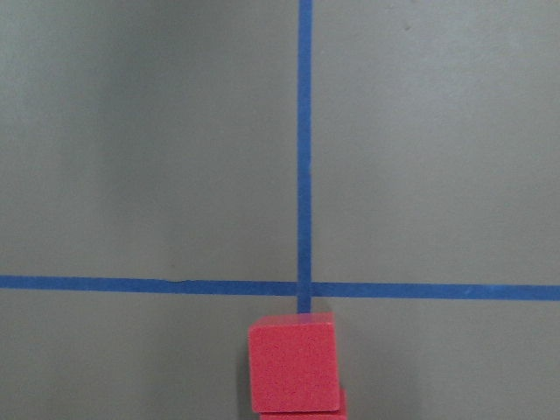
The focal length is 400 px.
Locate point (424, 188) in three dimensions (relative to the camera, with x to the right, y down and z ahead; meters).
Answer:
(0.100, -0.014, 0.280)

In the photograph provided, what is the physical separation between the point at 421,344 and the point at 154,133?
0.809 ft

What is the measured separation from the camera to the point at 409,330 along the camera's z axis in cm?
27.2

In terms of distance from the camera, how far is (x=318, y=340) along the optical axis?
23.2 cm

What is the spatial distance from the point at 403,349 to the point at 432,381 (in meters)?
0.027

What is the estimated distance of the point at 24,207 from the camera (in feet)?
1.053

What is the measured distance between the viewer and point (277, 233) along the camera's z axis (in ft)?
0.955

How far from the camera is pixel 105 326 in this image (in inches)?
11.86

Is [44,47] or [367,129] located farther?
[44,47]

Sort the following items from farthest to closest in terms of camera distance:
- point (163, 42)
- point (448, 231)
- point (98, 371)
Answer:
point (163, 42)
point (98, 371)
point (448, 231)

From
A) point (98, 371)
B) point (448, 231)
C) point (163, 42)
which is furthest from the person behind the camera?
point (163, 42)

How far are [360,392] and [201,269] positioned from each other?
0.456 ft

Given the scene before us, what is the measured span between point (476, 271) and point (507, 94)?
125 millimetres

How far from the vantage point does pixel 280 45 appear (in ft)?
1.003

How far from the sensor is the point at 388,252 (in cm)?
27.9

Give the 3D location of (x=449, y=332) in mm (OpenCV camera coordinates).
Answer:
(113, 83, 269)

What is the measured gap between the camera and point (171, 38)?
1.047 ft

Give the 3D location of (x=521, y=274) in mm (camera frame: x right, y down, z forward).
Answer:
(160, 44, 267)

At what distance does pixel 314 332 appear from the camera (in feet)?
0.764

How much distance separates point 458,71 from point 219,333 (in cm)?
25.3

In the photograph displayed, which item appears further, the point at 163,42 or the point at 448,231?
the point at 163,42

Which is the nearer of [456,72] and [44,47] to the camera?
[456,72]

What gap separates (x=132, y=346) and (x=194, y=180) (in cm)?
13.1
